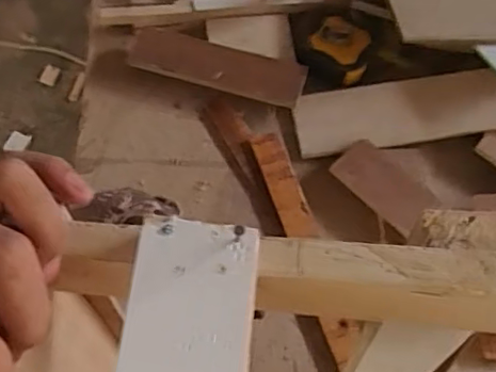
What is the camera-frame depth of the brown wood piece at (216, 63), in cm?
71.6
